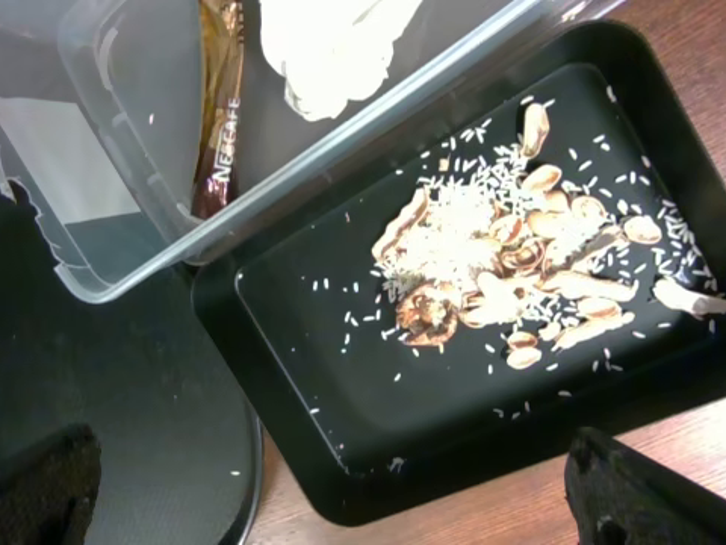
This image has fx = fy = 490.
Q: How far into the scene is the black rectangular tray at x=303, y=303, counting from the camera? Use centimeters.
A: 32.5
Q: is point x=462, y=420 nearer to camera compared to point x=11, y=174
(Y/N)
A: N
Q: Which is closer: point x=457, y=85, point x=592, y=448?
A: point x=592, y=448
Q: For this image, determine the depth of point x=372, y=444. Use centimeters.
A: 33.4
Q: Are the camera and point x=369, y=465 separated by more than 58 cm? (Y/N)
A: N
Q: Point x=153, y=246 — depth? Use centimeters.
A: 29.7
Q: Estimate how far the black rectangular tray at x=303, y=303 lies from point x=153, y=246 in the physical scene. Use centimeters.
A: 10.2
